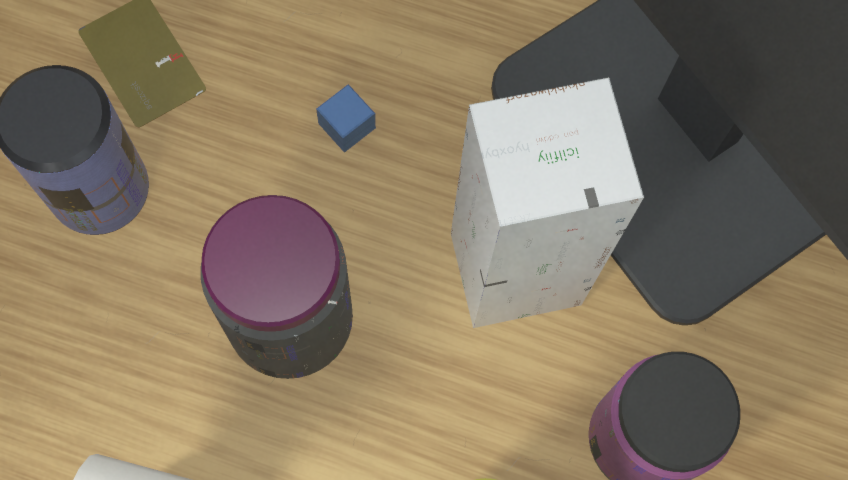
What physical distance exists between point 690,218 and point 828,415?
5.95 inches

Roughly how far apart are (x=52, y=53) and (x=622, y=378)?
44.4 centimetres

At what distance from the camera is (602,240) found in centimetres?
65.0

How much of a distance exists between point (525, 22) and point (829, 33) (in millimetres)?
292

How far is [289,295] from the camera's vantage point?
65.0 centimetres

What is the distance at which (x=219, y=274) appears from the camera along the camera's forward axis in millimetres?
653

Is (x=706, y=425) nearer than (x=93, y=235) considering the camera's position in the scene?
Yes

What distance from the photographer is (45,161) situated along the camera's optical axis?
0.682 m

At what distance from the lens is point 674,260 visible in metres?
0.790

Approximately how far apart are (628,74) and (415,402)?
0.265m

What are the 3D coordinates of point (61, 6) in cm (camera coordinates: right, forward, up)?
(-25.0, 84.6, 16.1)

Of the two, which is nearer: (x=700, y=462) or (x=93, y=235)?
(x=700, y=462)

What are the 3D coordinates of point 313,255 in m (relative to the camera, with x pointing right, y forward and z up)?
(-0.059, 0.657, -0.008)

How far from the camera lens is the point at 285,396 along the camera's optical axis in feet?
2.519

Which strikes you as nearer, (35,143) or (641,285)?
(35,143)

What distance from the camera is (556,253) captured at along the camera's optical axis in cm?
65.4

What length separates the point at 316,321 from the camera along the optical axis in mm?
665
